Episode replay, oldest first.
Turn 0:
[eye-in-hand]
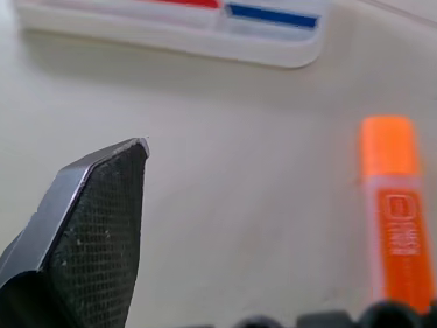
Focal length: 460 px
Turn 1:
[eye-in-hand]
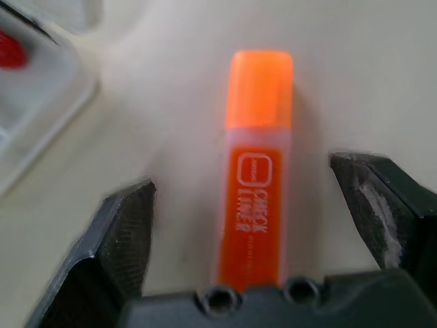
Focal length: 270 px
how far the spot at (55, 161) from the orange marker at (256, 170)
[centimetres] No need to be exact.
9 cm

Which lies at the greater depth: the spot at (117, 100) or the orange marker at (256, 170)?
The spot at (117, 100)

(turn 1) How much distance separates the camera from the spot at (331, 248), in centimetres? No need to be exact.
10 cm

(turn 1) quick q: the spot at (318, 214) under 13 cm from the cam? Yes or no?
Yes

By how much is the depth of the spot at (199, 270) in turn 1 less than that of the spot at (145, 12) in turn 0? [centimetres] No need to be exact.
17 cm

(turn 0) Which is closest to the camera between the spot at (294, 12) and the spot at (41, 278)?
The spot at (41, 278)

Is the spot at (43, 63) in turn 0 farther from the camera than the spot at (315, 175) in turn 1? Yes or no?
Yes

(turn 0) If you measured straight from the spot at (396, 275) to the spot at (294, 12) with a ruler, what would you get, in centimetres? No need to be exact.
16 cm

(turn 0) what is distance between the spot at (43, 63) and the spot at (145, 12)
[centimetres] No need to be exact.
7 cm

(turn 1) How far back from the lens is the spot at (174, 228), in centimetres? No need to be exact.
10 cm

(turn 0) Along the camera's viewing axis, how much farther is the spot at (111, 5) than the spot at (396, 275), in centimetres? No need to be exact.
11 cm

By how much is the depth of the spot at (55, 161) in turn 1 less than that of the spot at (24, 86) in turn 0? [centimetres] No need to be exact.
13 cm

